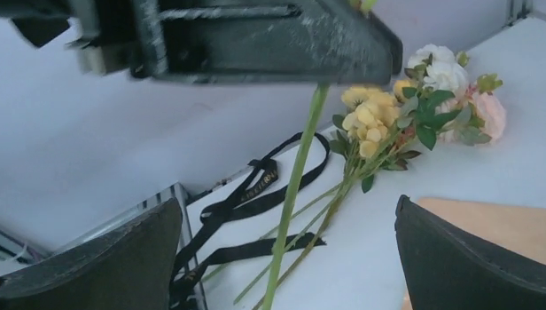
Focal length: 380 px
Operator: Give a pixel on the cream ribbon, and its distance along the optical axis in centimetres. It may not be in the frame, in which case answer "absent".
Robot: absent
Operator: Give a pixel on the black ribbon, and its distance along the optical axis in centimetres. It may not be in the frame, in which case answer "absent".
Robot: [253, 196], 62.7 centimeters
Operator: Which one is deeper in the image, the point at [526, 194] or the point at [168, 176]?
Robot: point at [168, 176]
